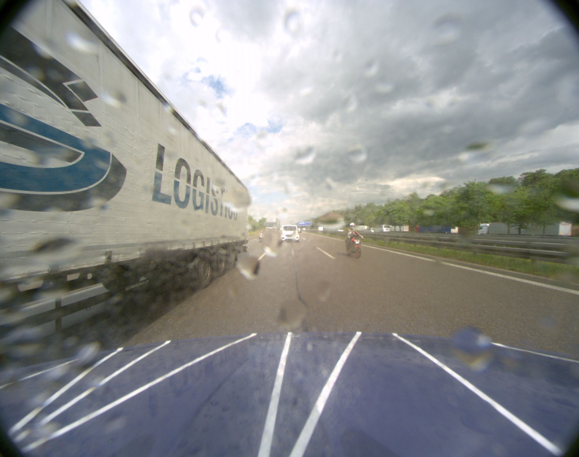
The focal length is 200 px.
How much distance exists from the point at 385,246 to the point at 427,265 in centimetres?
689

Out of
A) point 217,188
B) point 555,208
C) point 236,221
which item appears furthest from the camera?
point 555,208

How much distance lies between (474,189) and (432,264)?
4716 cm

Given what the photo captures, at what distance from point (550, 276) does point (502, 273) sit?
3.48ft

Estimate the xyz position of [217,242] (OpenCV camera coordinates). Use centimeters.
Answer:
(-229, 37, 633)

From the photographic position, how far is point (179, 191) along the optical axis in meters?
4.11

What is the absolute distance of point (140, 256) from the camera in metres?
3.01

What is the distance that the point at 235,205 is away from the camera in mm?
8441

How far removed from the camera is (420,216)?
5479 cm

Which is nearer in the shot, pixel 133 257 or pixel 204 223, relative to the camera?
pixel 133 257

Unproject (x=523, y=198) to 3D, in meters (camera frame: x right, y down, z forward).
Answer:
(38.80, -5.35, 33.88)

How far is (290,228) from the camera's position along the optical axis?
1029 inches

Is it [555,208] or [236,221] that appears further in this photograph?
[555,208]

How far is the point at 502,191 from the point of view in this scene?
33.8 m

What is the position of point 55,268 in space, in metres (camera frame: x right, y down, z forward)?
(-2.20, 0.35, 1.90)

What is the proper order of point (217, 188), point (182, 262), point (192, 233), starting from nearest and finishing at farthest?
1. point (192, 233)
2. point (182, 262)
3. point (217, 188)

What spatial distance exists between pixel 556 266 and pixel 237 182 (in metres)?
10.7

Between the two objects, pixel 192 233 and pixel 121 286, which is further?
pixel 192 233

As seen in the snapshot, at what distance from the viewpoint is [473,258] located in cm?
830

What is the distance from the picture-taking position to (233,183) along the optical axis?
26.5 feet

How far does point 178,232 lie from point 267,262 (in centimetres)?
650

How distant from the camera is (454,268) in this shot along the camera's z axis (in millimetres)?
7544

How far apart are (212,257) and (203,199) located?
1.88m
